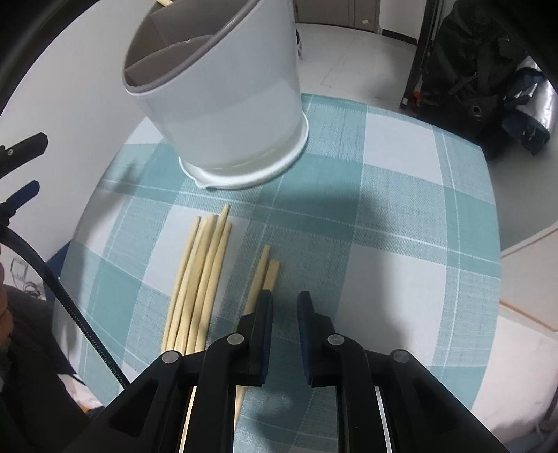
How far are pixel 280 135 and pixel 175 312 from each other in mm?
142

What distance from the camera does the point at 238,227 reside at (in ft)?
0.496

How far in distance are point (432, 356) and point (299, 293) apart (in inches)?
4.06

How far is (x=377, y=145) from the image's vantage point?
16.4cm

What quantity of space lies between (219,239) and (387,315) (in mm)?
125

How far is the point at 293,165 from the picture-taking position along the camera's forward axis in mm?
164

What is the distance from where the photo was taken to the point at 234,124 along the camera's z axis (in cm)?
10.4

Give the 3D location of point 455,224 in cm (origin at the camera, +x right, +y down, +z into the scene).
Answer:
(13.5, -1.4, 13.1)

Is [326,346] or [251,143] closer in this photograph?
[326,346]

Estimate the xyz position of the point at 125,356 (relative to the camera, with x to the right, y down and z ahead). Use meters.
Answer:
(-0.135, 0.097, 0.124)

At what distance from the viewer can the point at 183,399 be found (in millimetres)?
54

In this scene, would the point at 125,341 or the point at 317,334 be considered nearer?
the point at 317,334

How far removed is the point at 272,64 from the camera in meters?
0.081

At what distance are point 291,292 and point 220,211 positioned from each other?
81mm

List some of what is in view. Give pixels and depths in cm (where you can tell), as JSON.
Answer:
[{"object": "checked tablecloth", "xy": [401, 227], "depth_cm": 13.7}, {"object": "black backpack", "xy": [471, 77]}]

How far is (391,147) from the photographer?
162 mm

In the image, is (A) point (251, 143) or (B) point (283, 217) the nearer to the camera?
(A) point (251, 143)

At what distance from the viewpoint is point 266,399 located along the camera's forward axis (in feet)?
0.357
